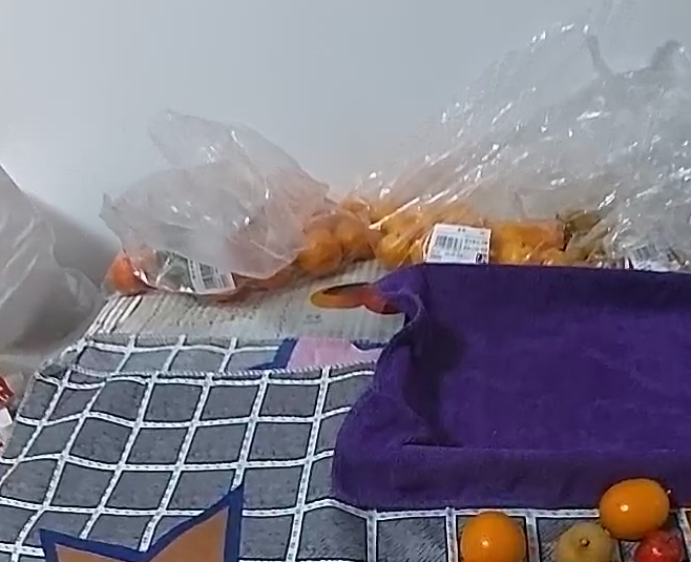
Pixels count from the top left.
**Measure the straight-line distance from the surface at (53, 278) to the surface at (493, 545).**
Just about 51 cm.

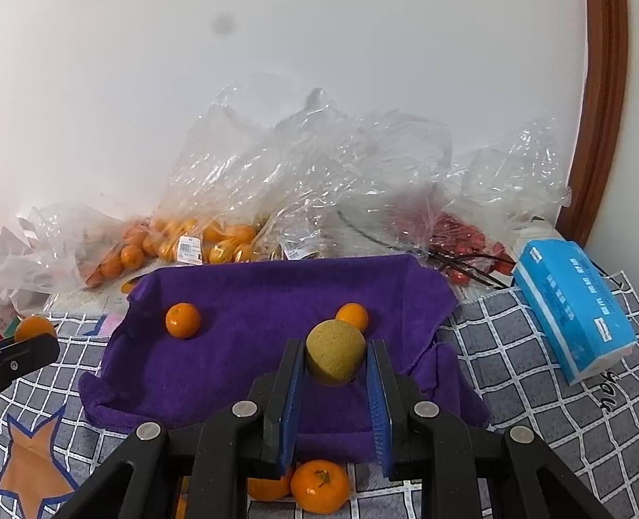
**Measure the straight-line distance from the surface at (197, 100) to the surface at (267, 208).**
Just about 20 cm.

